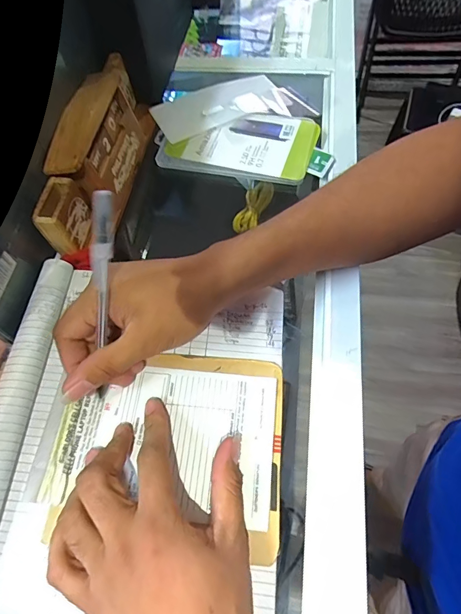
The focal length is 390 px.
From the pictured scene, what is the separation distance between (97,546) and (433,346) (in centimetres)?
144.3

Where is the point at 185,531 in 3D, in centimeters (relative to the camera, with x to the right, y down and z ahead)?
(-2.6, 12.9, 22.3)

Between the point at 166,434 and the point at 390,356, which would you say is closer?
the point at 166,434

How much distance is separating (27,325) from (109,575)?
7.54 inches

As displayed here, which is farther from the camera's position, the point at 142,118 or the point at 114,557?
the point at 142,118

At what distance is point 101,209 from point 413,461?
0.572 metres

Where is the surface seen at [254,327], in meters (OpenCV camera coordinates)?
(0.021, 0.017, 0.329)

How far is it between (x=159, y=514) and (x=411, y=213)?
277mm

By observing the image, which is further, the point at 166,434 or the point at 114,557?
the point at 166,434

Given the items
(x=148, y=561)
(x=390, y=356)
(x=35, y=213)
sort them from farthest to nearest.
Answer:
(x=390, y=356), (x=35, y=213), (x=148, y=561)

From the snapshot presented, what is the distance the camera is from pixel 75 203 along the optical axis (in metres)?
0.347

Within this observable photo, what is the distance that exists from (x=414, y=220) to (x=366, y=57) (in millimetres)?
2128

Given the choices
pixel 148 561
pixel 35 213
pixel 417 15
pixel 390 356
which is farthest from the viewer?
pixel 417 15

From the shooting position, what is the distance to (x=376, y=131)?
197.0 centimetres

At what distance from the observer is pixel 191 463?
0.912 feet

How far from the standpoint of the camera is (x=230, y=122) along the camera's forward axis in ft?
1.477

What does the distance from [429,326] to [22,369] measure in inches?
57.86

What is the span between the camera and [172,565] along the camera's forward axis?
21.2cm

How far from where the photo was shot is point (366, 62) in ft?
6.519

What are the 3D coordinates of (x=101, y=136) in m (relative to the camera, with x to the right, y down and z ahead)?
(-0.127, -0.168, 0.380)

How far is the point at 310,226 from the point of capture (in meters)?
0.296

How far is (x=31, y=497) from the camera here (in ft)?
0.848

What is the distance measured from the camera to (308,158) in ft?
1.380
